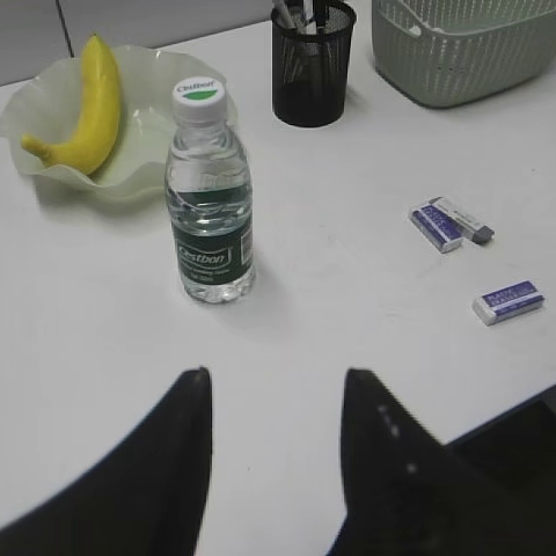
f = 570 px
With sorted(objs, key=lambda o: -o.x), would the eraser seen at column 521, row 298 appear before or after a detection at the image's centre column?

before

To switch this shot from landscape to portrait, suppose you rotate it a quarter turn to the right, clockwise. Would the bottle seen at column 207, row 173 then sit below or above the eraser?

above

